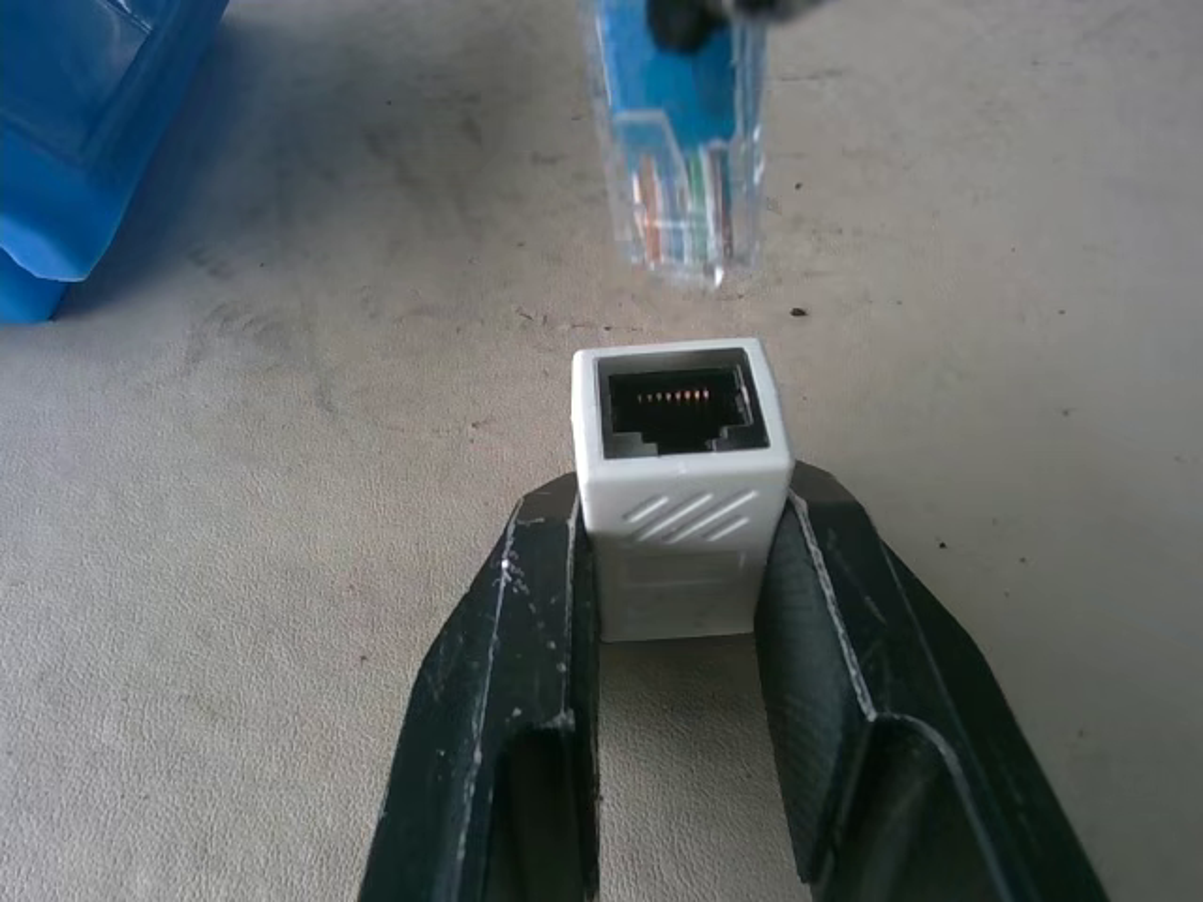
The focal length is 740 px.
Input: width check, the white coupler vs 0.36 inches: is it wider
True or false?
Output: True
